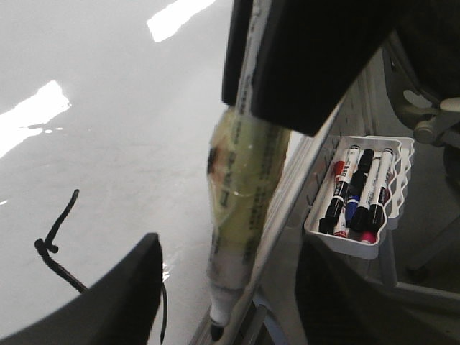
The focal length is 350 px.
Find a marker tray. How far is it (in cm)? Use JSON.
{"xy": [350, 246], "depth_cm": 40.1}
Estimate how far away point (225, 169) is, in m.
0.11
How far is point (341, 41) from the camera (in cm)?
8.7
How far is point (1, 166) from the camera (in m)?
0.20
